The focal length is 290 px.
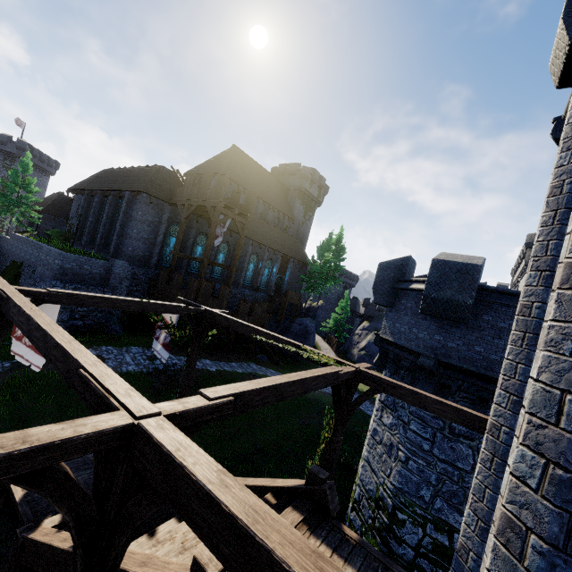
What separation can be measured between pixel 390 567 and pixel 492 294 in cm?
734

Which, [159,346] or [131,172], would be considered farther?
[131,172]

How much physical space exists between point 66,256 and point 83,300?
49.6 ft

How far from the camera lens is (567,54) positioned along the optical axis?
612 centimetres

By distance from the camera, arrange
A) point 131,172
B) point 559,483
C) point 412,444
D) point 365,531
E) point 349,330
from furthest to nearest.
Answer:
point 349,330 → point 131,172 → point 365,531 → point 412,444 → point 559,483

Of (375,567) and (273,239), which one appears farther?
(273,239)

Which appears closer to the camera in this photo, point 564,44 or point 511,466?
point 511,466

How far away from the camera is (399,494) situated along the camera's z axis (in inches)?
379

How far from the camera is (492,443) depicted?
4461 mm

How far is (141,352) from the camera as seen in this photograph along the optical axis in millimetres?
17922

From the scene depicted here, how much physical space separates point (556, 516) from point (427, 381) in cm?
817

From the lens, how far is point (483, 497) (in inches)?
172

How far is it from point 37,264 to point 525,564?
1100 inches

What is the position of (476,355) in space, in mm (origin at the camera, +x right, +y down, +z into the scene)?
(5702, 2070, 8547)

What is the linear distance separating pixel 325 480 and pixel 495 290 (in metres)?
7.19

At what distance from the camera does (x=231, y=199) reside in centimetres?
2467

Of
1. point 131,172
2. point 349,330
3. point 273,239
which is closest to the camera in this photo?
point 131,172

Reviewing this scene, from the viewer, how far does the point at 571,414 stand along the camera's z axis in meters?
1.91

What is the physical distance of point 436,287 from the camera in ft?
29.4

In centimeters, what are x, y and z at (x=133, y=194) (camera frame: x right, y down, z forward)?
(-1214, -730, 2278)

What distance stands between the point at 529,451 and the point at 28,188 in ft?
142

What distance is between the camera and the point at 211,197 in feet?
69.8

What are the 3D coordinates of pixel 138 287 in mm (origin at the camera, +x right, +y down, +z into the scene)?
(-12064, 110, 23469)
